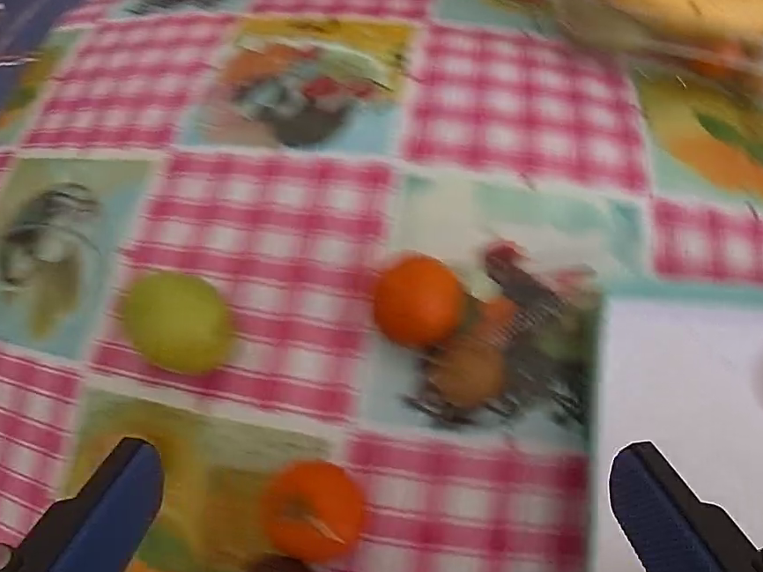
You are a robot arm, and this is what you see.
For horizontal centring in the image, the green fruit @ (179, 325) has to move to the right.
With the green fruit @ (179, 325) as the reference, the orange @ (418, 297) lies to the right in the picture.
